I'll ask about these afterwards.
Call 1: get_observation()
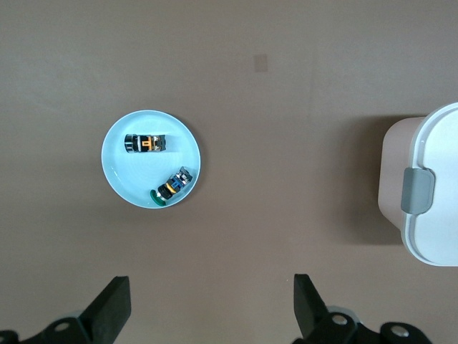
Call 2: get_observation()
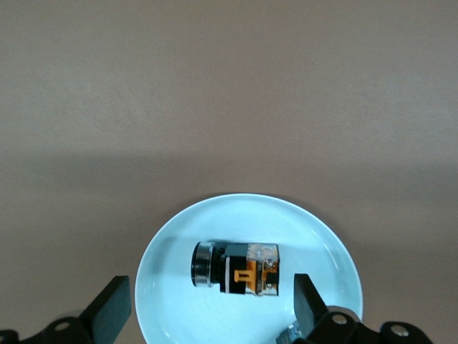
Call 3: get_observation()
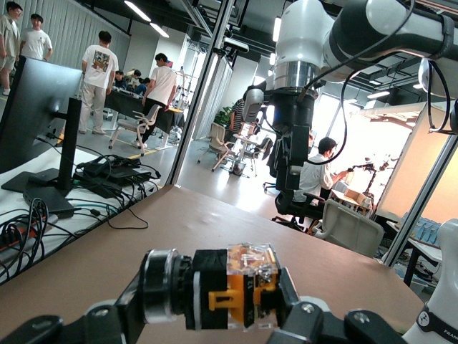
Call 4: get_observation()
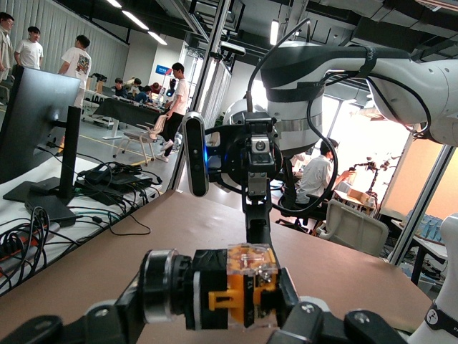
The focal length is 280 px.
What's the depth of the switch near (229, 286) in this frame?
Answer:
12.8cm
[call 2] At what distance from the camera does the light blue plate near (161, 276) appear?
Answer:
24.4cm
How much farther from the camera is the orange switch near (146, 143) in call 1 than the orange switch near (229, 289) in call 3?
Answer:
36.3cm
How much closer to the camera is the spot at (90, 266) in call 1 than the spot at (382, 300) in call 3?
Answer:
46.5cm
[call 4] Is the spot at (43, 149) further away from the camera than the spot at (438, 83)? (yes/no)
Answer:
yes
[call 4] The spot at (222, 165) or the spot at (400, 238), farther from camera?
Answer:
the spot at (400, 238)
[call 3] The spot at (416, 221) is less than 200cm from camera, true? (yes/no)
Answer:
yes
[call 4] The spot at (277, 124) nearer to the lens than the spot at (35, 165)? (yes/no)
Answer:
yes
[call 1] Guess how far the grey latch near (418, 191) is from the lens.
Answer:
38.0cm
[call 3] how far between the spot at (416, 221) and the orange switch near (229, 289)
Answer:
162.7cm
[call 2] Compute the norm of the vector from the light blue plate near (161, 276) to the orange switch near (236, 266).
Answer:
8.0cm
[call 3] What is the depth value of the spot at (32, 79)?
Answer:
73.9cm
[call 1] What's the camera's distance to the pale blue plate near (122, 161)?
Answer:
53.1cm
